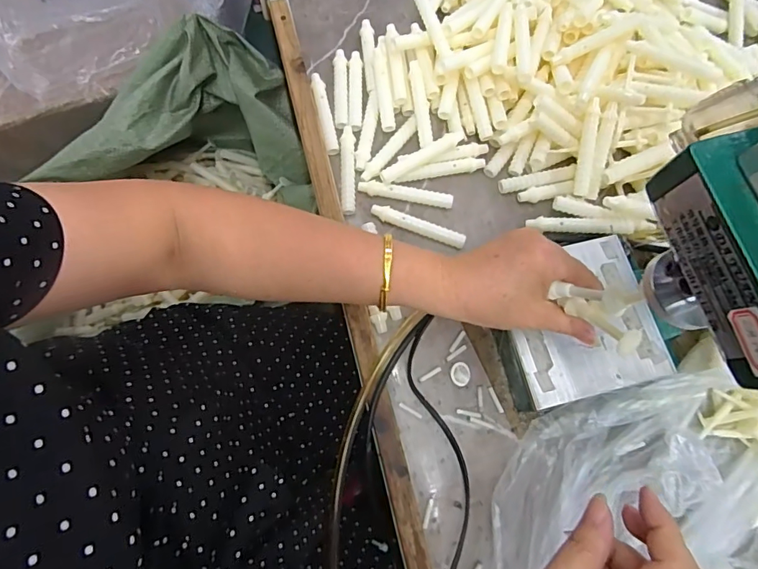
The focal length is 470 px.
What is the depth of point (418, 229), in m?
0.447
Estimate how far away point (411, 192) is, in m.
0.459
